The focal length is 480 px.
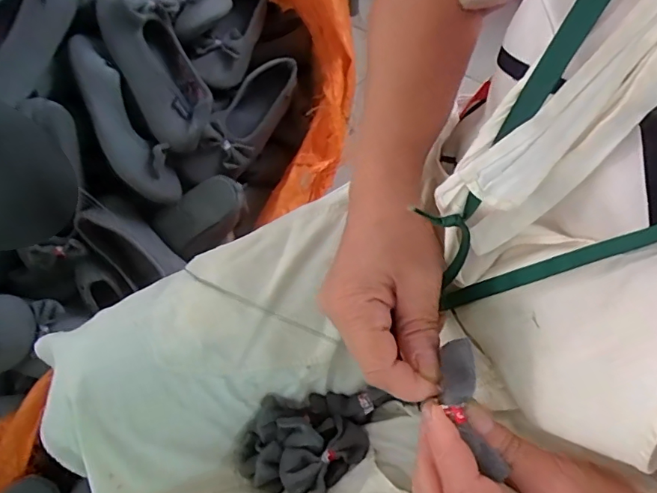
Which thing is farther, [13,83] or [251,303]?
[13,83]

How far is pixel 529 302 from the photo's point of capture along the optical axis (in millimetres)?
258

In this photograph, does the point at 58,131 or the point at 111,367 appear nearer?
the point at 111,367

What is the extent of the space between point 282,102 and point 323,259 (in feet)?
1.35

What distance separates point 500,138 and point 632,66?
0.164 feet

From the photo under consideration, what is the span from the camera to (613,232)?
19.8 cm

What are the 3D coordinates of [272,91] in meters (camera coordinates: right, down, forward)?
(-0.085, -0.236, 0.735)

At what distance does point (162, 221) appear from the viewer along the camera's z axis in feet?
2.23

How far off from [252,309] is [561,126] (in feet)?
0.81

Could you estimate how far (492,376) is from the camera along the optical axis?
0.32 meters

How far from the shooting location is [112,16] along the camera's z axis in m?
0.63

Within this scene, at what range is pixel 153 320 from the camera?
36.2 cm

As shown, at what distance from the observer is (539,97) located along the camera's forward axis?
0.598 ft

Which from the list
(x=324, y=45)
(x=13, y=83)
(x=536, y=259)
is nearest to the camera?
(x=536, y=259)

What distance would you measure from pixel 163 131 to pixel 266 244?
12.67 inches

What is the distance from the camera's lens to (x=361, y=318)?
10.09 inches

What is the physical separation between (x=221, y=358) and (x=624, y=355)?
26.1 cm

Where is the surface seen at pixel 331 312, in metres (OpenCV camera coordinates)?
(0.001, 0.036, 0.264)

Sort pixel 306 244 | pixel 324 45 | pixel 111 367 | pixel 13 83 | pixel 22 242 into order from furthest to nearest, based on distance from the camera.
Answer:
pixel 324 45
pixel 22 242
pixel 13 83
pixel 306 244
pixel 111 367

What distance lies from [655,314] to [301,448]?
0.28 metres

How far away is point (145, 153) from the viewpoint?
647 mm

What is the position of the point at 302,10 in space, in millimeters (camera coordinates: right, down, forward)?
(-43, -390, 797)

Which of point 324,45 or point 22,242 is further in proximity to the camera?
point 324,45
